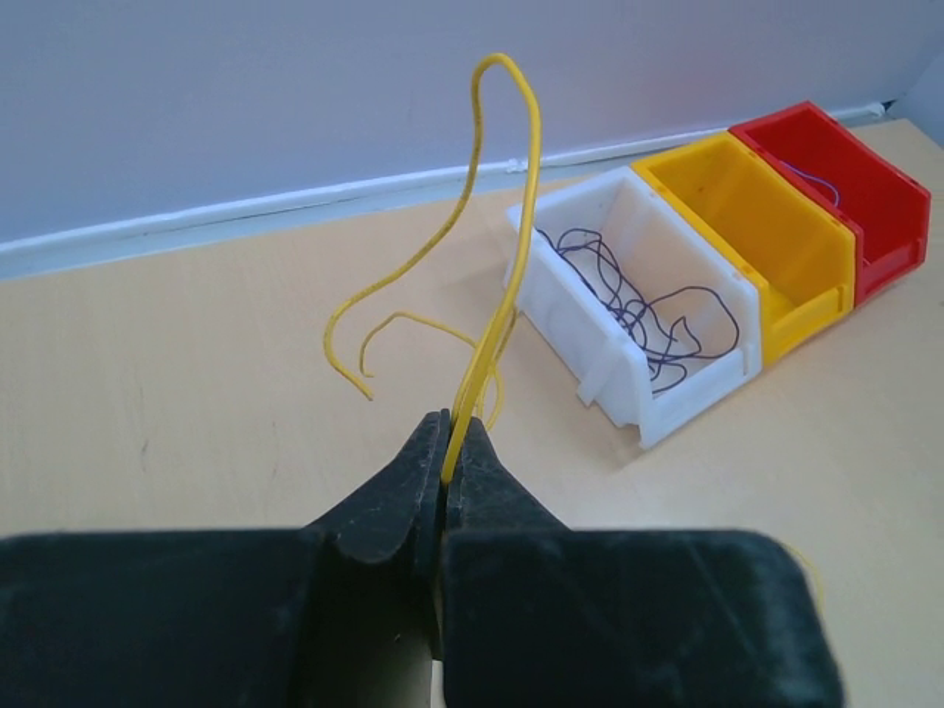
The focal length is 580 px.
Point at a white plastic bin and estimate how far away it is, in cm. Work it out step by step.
Pixel: (664, 257)
Edges: (562, 188), (709, 404)
Span in the image = √((709 - 562)² + (404 - 188)²) = 261 px
True span ≈ 18.4 cm
Depth = focal length × true span / span in the image = 580 × 18.4 / 261 = 40.9 cm
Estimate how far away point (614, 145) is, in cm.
59.1
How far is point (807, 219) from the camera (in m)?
0.456
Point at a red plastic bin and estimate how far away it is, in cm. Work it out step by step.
Pixel: (882, 205)
Edges: (790, 108), (908, 271)
Span in the image = √((908 - 790)² + (271 - 108)²) = 201 px
True span ≈ 17.9 cm
Depth = focal length × true span / span in the image = 580 × 17.9 / 201 = 51.7 cm
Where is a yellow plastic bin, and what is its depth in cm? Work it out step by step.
Pixel: (778, 236)
Edges: (703, 140), (826, 326)
Span in the image = √((826 - 703)² + (326 - 140)²) = 223 px
True span ≈ 18.1 cm
Depth = focal length × true span / span in the image = 580 × 18.1 / 223 = 47.1 cm
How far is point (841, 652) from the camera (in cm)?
35.0
